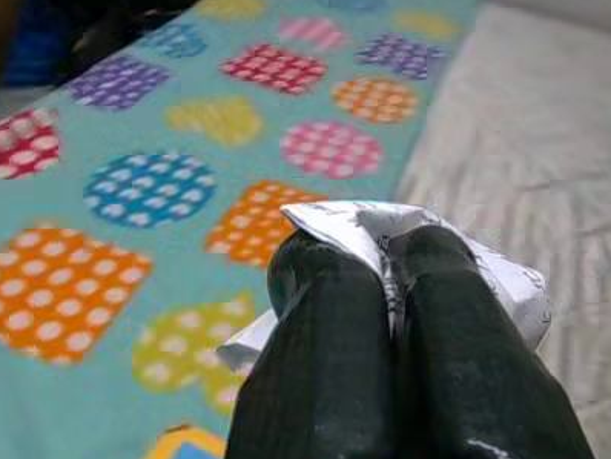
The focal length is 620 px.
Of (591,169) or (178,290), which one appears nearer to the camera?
(178,290)

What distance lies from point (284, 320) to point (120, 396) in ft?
1.473

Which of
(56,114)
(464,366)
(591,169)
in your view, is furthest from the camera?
(591,169)

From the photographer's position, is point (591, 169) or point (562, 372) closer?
point (562, 372)

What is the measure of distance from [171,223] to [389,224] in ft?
1.868

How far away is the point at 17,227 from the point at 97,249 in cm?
8.1

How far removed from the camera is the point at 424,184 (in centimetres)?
75.7

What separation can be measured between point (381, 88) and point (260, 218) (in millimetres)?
370

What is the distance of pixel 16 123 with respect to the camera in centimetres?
71.4

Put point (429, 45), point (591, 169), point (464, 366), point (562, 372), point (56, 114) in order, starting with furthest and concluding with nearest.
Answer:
point (429, 45) > point (591, 169) > point (56, 114) > point (562, 372) > point (464, 366)

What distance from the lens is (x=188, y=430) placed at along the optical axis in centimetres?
46.2

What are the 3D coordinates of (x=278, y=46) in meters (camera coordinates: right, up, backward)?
(-0.043, 0.287, -0.987)

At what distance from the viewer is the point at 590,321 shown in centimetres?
61.3

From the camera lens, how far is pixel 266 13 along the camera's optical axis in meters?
1.084

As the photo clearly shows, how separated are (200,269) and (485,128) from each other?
49.7cm

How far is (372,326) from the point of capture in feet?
0.224

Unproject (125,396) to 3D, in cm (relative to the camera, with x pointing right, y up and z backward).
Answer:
(-13.8, -12.8, -48.4)

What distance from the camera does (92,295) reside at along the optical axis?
0.558 m

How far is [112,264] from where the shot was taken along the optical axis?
1.939 feet

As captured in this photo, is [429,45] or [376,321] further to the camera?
[429,45]

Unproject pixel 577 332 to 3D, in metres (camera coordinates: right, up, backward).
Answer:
(0.264, -0.100, -0.600)

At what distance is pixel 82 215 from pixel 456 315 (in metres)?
0.616

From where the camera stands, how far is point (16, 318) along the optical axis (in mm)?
527
